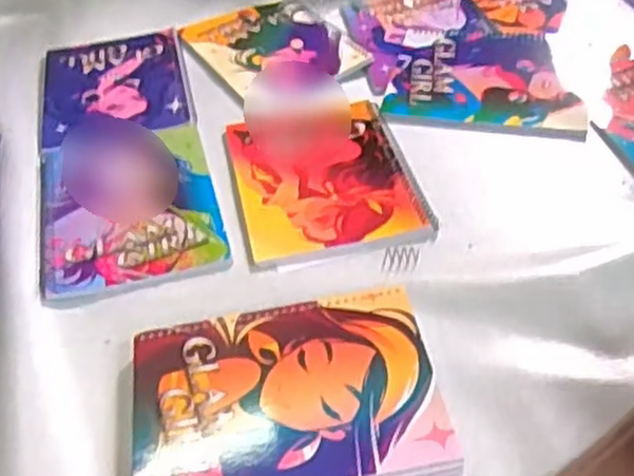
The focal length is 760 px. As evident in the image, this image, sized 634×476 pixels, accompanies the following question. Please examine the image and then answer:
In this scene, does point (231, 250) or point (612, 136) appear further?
point (612, 136)

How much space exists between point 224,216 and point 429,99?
252 millimetres

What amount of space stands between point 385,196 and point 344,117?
127mm

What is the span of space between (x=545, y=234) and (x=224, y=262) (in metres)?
0.260

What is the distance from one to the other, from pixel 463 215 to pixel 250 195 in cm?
18.6

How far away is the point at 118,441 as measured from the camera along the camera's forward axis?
500 mm

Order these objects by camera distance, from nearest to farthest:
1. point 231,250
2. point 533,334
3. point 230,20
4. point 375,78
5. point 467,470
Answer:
1. point 467,470
2. point 533,334
3. point 231,250
4. point 375,78
5. point 230,20

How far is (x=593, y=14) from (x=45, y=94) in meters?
0.615

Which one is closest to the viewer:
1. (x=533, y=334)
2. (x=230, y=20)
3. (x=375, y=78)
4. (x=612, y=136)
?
(x=533, y=334)

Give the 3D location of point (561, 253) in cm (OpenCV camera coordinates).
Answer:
(19.2, 1.2, 59.4)

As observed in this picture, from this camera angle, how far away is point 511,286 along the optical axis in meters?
0.566

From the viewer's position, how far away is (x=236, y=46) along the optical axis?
2.872 ft

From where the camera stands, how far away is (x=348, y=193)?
0.663 meters

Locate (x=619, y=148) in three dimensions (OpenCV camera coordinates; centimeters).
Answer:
(27.7, -8.2, 69.1)

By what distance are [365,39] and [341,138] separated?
7.69 inches

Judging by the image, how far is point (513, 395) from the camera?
502 millimetres

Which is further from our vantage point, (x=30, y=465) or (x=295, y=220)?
(x=295, y=220)

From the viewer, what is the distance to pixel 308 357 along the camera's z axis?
516mm

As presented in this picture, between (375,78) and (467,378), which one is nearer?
(467,378)

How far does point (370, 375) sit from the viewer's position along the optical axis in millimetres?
501

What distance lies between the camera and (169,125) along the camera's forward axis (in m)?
0.764

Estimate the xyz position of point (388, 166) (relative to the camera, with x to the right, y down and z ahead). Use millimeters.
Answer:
(65, -65, 687)

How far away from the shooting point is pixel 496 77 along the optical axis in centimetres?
77.5
